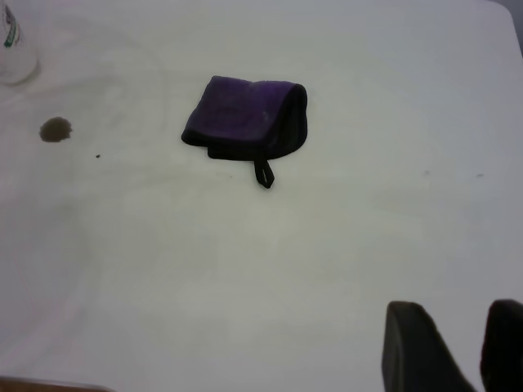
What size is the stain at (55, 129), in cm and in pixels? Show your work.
True size ≈ 3.6 cm
Edges: (40, 129), (71, 129)
Size in pixels = 71 - 40 = 31 px
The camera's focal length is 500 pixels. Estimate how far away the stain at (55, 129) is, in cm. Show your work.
Depth = focal length * true size / size in pixels = 500 * 3.6 / 31 = 58.1 cm
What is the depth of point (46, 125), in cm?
58.7
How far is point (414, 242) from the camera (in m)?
0.511
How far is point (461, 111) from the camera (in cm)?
59.4
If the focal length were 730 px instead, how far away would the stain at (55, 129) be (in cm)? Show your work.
Depth = focal length * true size / size in pixels = 730 * 3.6 / 31 = 84.8 cm
